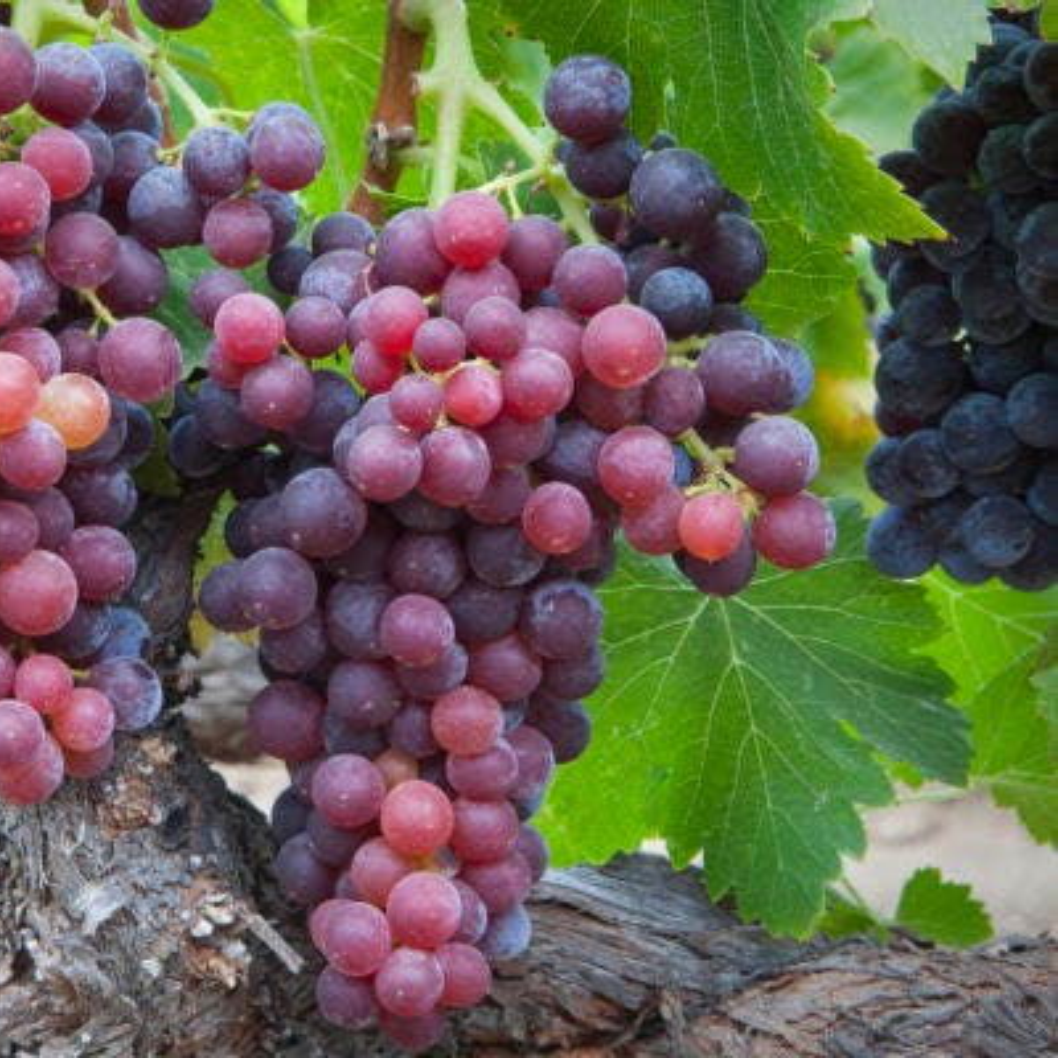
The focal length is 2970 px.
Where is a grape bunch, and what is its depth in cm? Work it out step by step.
Pixel: (480, 525)
Endpoints: (321, 1009), (622, 72)
Apparent span = √((622 − 321)² + (1009 − 72)²) = 984 px
Physical span ≈ 19.6 cm
Depth = focal length × physical span / apparent span = 2970 × 19.6 / 984 = 59.2 cm
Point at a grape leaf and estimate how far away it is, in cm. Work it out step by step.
Pixel: (755, 726)
Endpoints: (554, 842), (935, 620)
Apparent span = √((935 − 554)² + (842 − 620)²) = 441 px
Physical span ≈ 11.0 cm
Depth = focal length × physical span / apparent span = 2970 × 11.0 / 441 = 74.1 cm
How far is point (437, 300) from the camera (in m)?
0.59
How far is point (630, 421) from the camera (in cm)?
58.4
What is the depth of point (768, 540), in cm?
58.0
